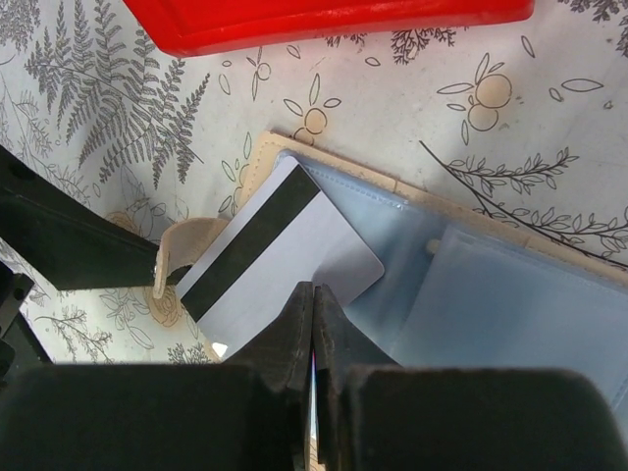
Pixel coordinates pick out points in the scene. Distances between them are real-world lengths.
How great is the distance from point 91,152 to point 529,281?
0.730 feet

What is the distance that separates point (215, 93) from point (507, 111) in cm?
11.7

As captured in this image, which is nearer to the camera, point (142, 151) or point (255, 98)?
point (255, 98)

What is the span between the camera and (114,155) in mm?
222

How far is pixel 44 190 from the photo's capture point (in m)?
0.175

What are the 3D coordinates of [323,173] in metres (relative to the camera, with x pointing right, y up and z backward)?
(0.003, 0.022, -0.150)

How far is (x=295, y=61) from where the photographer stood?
15.8 centimetres

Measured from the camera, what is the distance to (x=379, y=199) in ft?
0.458

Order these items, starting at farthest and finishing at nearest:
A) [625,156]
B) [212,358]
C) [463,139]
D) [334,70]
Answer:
[212,358] → [334,70] → [463,139] → [625,156]

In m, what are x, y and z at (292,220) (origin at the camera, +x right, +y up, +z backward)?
(-0.008, 0.005, -0.155)

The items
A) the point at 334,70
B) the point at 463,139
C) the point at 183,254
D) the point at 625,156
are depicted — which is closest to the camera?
the point at 625,156

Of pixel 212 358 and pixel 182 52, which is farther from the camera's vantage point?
pixel 212 358

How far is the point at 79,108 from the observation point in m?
0.234

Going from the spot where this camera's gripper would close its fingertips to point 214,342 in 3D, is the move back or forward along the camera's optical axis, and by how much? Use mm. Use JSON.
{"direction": "forward", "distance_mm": 33}

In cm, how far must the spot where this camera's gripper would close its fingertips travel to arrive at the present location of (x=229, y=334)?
5.1

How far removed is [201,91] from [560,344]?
164 mm

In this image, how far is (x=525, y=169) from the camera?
12.1cm

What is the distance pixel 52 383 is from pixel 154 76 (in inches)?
7.70

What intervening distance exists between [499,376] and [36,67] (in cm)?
30.8

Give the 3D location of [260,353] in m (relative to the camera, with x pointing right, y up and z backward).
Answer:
(-0.011, -0.023, -0.084)

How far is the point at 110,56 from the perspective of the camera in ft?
0.708

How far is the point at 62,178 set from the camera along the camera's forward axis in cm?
25.0

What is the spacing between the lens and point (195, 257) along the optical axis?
0.179 m

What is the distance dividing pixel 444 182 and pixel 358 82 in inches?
1.79

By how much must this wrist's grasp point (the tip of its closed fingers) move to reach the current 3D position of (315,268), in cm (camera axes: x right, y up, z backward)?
(0.0, 0.8, -0.4)

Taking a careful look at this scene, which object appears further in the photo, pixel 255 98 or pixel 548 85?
pixel 255 98

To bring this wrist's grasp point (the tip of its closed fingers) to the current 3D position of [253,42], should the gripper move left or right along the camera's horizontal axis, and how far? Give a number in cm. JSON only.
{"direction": "left", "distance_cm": 1.9}
